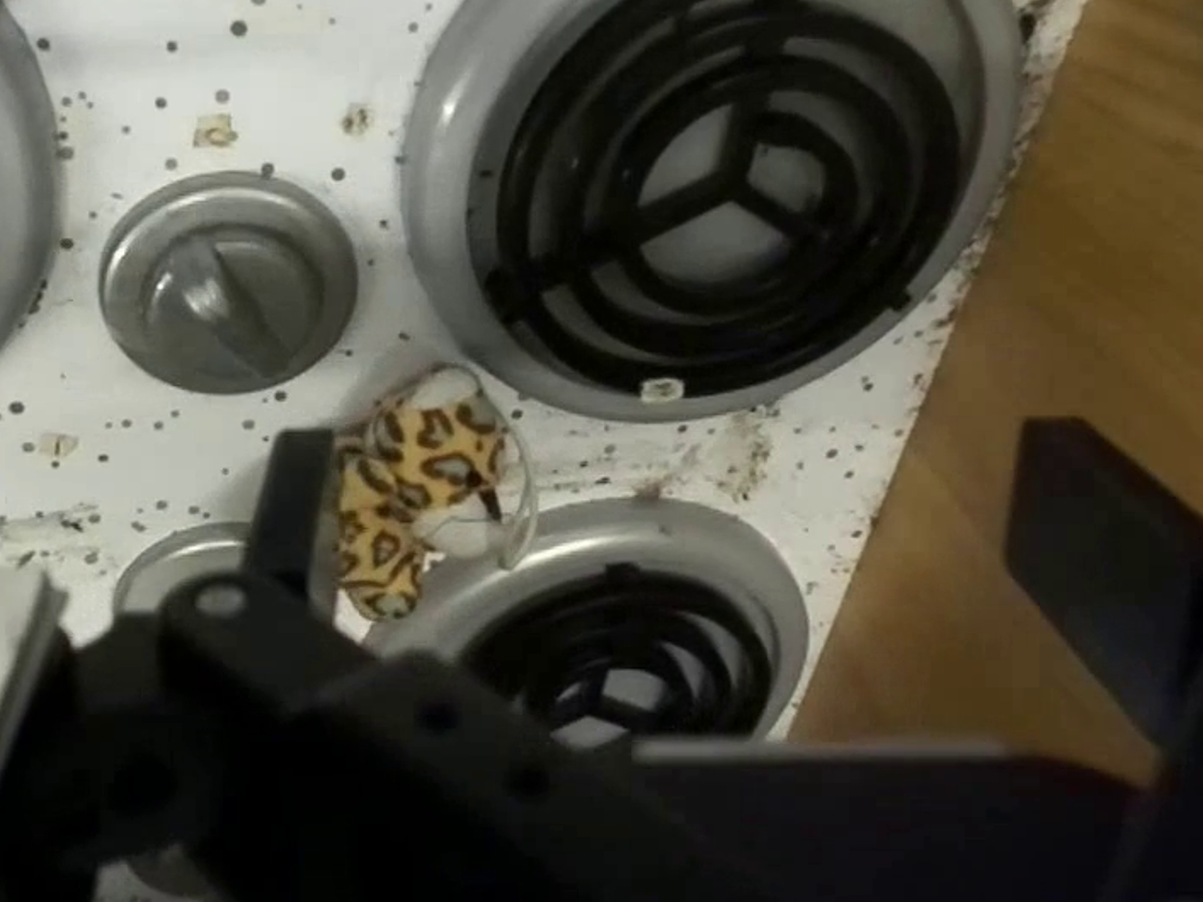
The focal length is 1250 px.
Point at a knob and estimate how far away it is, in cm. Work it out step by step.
Position in the image: (230, 254)
Endpoints: (106, 314), (353, 252)
Apparent size = sqrt((353 - 106)^2 + (314 - 252)^2) = 255 px
True size ≈ 5.1 cm
Distance from the camera = focal length * true size / apparent size = 1250 * 5.1 / 255 = 25.0 cm
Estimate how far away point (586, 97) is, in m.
0.235
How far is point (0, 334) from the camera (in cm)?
24.6
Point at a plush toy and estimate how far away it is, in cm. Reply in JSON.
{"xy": [434, 453], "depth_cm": 26.6}
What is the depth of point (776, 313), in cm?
26.7
